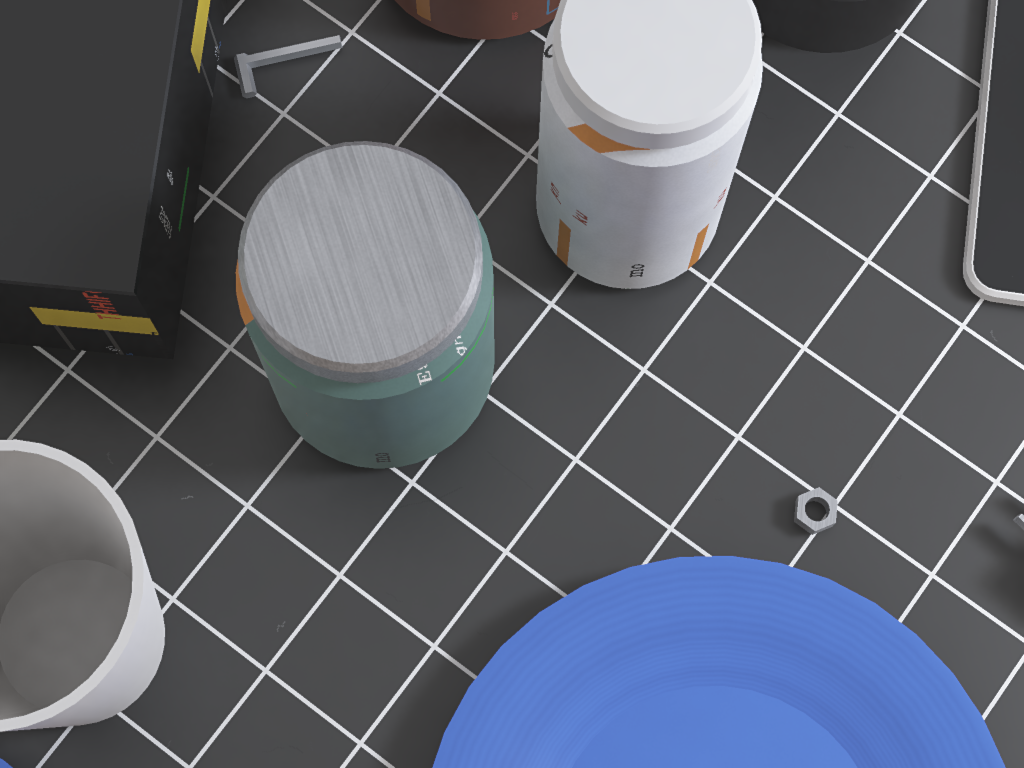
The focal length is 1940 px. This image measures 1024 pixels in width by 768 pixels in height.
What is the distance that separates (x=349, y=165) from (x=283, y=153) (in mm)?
128

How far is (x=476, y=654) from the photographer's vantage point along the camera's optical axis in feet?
2.07

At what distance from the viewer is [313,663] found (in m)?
0.63

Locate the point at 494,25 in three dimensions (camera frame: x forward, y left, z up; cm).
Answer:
(67.1, 0.6, 12.4)

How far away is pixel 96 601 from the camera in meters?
0.63

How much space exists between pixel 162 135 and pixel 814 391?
230 millimetres

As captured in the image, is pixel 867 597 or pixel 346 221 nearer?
pixel 346 221

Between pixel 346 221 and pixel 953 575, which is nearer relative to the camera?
pixel 346 221

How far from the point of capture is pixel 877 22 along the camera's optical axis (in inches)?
26.37

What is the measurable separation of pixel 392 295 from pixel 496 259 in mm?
127

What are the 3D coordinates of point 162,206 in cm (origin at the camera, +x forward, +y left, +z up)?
(61.4, 11.0, 5.6)

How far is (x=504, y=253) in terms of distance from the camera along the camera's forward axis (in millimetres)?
666

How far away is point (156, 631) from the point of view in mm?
591

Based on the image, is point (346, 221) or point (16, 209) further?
point (16, 209)

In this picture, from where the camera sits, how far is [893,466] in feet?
2.12

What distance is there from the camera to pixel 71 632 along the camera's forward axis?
0.63m

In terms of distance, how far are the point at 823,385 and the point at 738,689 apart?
107 mm

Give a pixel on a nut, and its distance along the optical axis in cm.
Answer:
(819, 498), 63.9 cm
